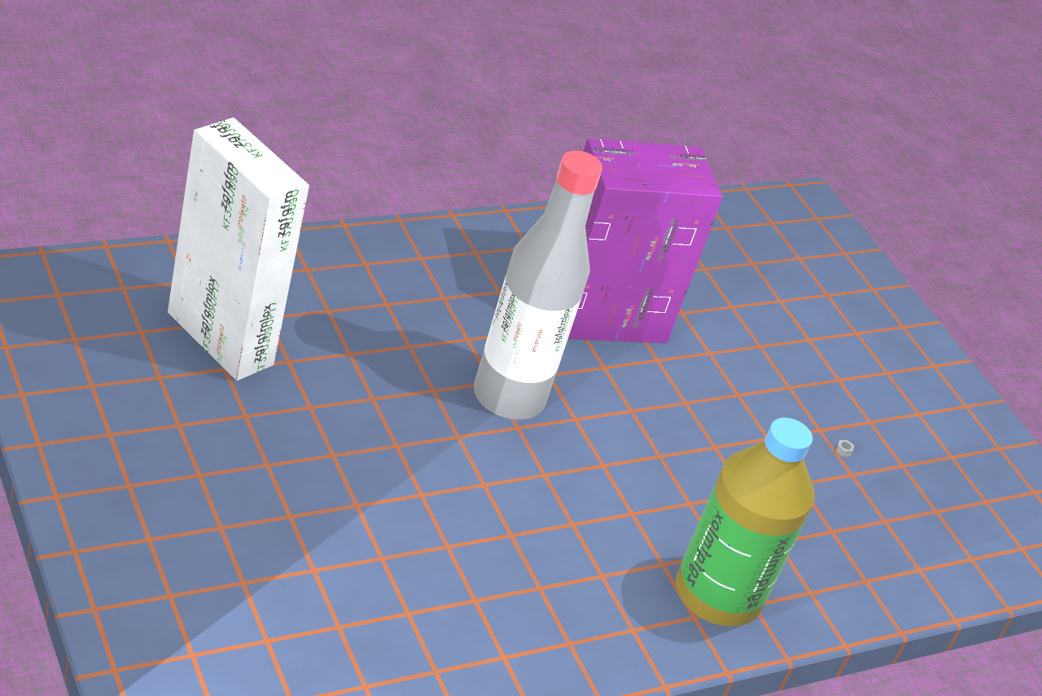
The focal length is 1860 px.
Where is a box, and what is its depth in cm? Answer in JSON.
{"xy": [643, 238], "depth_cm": 149.5}
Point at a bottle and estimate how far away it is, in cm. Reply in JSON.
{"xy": [540, 297], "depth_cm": 138.7}
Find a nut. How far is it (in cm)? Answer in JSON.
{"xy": [842, 447], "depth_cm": 153.5}
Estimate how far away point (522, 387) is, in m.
1.446
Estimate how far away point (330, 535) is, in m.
1.332
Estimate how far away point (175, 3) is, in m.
2.915
